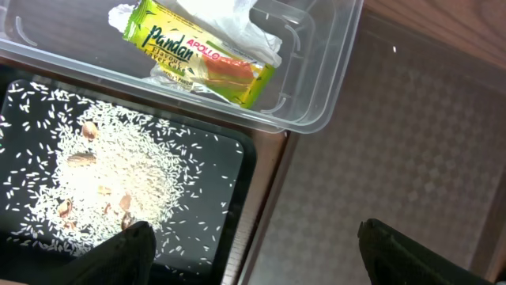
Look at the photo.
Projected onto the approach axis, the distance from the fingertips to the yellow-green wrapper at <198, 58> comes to 18.8 centimetres.
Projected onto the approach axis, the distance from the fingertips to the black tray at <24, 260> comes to 11.4 centimetres.
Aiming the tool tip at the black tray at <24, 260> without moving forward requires 24.2 centimetres left and 15.6 centimetres down.
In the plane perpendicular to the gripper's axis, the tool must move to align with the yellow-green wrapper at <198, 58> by 5.5 centimetres left and 3.6 centimetres up.
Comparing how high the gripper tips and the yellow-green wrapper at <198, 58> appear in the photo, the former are lower.
